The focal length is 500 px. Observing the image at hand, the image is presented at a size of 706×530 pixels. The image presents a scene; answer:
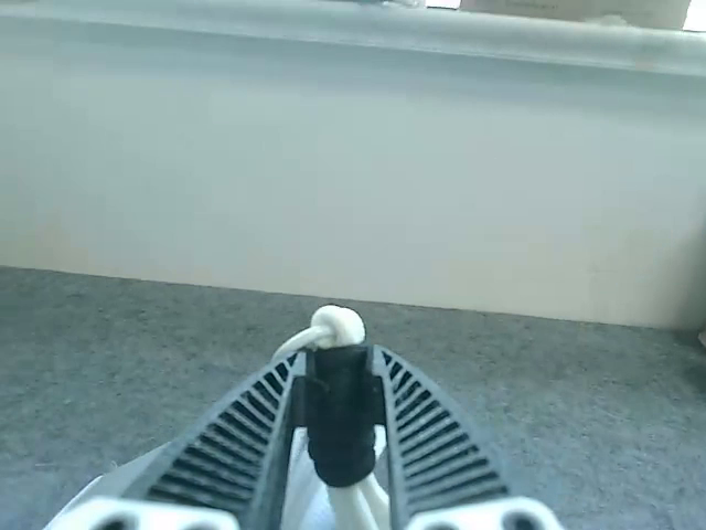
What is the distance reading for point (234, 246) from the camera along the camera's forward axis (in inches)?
19.40

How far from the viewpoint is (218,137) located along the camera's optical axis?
0.45 m

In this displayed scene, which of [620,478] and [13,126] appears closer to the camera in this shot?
[620,478]

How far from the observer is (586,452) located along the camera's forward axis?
34.8 cm

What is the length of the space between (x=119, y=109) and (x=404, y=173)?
257 mm

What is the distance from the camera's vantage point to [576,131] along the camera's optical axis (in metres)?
0.43

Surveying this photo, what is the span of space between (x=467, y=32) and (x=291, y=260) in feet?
0.84

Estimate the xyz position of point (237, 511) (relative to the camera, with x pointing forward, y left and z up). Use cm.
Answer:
(7.9, 2.0, -3.9)

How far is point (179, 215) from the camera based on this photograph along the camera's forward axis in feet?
1.57

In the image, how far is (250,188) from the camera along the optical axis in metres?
0.47

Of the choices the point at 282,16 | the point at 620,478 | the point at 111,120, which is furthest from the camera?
the point at 111,120

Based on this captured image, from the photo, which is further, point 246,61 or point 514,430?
point 246,61

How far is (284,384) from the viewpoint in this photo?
118mm

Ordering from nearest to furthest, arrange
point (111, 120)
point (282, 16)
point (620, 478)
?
1. point (620, 478)
2. point (282, 16)
3. point (111, 120)

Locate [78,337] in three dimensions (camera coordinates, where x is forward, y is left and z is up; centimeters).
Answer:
(42.2, 24.3, -6.1)

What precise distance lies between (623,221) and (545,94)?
14.3 centimetres

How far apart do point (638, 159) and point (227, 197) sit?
1.221 ft

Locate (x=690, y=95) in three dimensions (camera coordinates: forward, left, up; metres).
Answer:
(0.413, -0.269, 0.141)

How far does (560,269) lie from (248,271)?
0.31m

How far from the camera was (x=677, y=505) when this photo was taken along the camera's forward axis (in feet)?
1.02

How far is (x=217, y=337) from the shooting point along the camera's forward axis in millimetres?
435

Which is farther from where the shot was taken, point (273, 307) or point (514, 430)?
point (273, 307)

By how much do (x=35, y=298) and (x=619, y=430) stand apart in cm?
51.7
